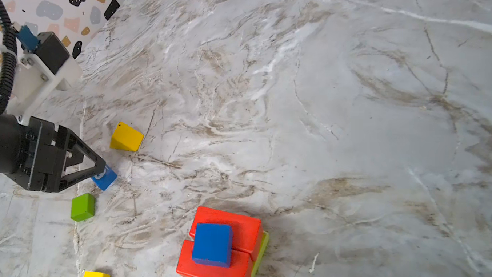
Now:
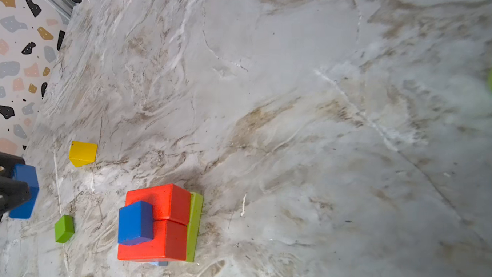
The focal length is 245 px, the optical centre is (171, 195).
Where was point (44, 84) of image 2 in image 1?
[79, 43]
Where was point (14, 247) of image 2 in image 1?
[1, 201]
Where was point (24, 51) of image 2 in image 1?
[72, 1]
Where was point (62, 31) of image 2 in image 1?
[115, 1]
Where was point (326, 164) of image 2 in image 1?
[407, 257]
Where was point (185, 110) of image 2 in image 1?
[261, 146]
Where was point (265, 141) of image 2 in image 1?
[347, 212]
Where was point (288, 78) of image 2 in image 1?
[380, 164]
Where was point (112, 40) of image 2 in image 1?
[182, 40]
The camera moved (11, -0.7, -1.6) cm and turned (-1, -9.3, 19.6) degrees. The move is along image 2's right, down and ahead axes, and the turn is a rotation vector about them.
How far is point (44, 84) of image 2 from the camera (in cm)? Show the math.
Same point in image 1: (79, 43)
Lens distortion: small, but non-square pixels can throw off triangulation
Estimated depth ≈ 70.4 cm
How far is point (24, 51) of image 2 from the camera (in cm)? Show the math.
Same point in image 1: (72, 1)
Lens distortion: small, but non-square pixels can throw off triangulation
Estimated depth ≈ 65.6 cm
